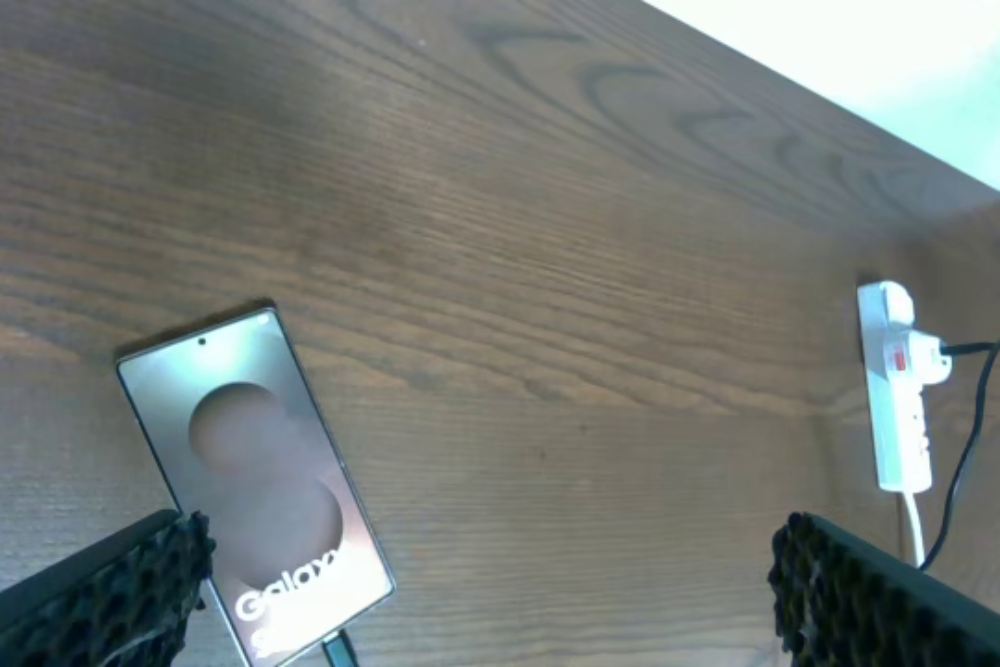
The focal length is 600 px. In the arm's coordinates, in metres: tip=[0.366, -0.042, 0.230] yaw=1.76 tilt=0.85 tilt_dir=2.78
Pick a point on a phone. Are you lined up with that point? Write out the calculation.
Phone: pixel (217, 390)
Where the gripper would land if it went straight down: (240, 498)
Error right in the image ≈ -0.015 m
Error up in the image ≈ 0.050 m
Image right, in the arm's axes = (cos(yaw), sin(yaw)) = (cos(1.76), sin(1.76)) = (-0.188, 0.982)
Image up, in the arm's axes = (-sin(yaw), cos(yaw)) = (-0.982, -0.188)
Move = error right × image right + error up × image up = -0.015 × (-0.188, 0.982) + 0.050 × (-0.982, -0.188) = (-0.046, -0.024) m
New position = tip + move = (0.366, -0.042) + (-0.046, -0.024) = (0.320, -0.066) m
Distance to move = √((-0.046)² + (-0.024)²) = 0.052 m
Lined up (within 0.02 m)? 0.052 ≥ 0.02, so no
